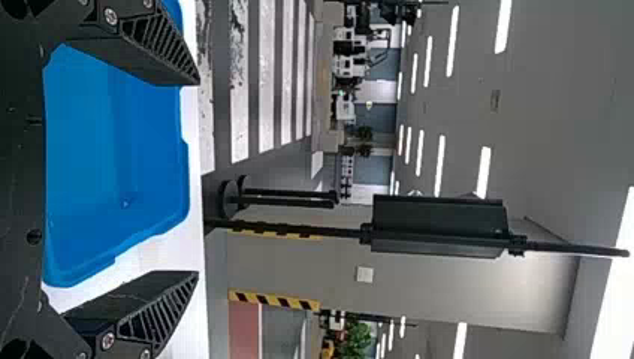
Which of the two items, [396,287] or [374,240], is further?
[396,287]

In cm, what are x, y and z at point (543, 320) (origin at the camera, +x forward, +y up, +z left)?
(243.9, -108.7, -172.2)

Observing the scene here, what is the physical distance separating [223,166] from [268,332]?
2556 mm

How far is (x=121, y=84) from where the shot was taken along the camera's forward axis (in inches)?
17.52

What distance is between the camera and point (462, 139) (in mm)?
5261

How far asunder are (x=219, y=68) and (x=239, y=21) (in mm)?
570

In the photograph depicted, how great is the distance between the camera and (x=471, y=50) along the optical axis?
5.088 metres

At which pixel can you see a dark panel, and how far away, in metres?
(441,226), 1.741 metres

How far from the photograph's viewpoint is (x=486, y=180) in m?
4.138

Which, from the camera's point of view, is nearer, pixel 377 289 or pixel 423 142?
pixel 377 289

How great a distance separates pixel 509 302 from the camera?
245.2cm

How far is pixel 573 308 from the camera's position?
2.360m

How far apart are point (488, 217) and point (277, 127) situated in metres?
2.926

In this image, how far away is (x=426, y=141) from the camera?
765.4 centimetres

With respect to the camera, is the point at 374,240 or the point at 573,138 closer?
the point at 374,240

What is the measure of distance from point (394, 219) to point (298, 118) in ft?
12.618

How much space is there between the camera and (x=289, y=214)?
290.4 centimetres

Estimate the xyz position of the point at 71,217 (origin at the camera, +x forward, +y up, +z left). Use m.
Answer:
(0.380, -0.047, 0.292)
